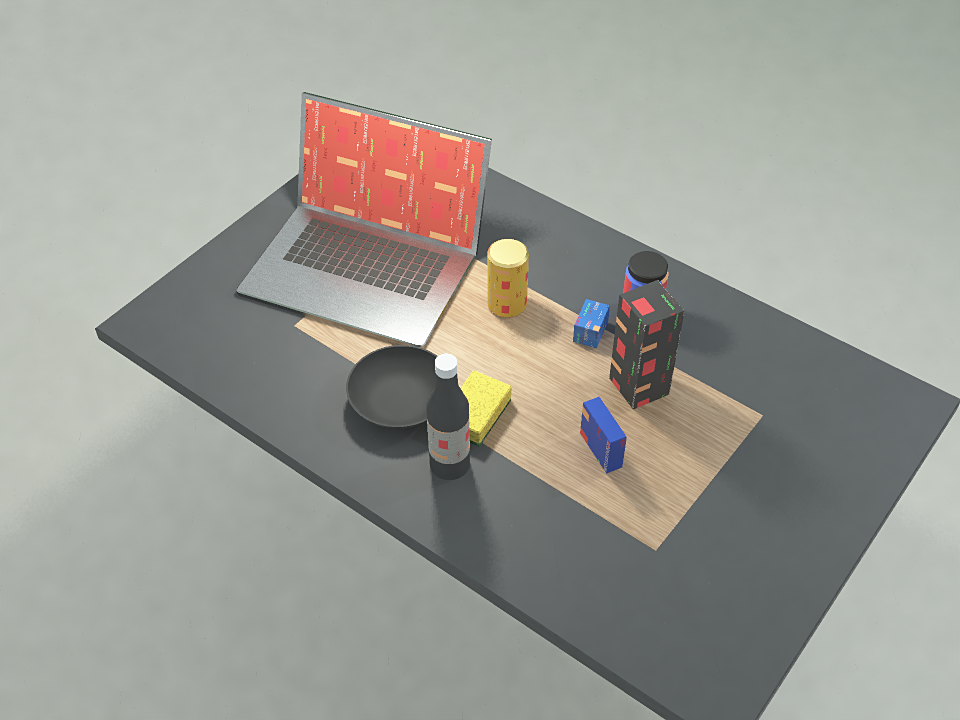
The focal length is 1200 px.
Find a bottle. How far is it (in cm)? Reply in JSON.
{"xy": [448, 422], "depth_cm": 165.9}
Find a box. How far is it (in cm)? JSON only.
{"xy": [645, 343], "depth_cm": 173.4}
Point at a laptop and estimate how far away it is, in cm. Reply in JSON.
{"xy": [376, 222], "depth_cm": 209.6}
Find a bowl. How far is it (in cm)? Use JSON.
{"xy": [393, 385], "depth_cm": 187.6}
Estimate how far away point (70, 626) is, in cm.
240.8
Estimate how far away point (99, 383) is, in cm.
282.5
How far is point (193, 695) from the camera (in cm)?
231.0
